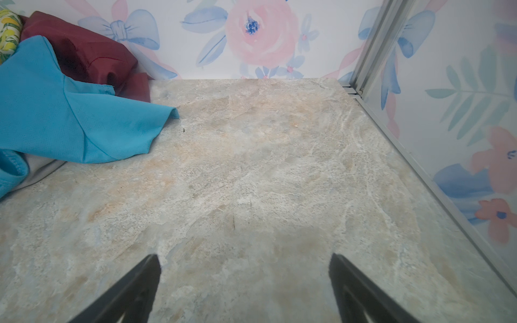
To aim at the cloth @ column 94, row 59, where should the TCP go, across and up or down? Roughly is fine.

Left by 0.23 metres / up by 0.09 metres

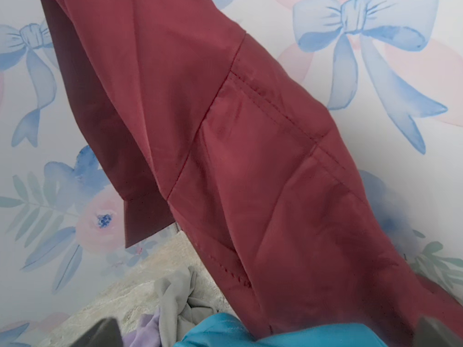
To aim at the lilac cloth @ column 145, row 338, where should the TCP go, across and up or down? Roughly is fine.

Left by 0.14 metres / down by 0.25 metres

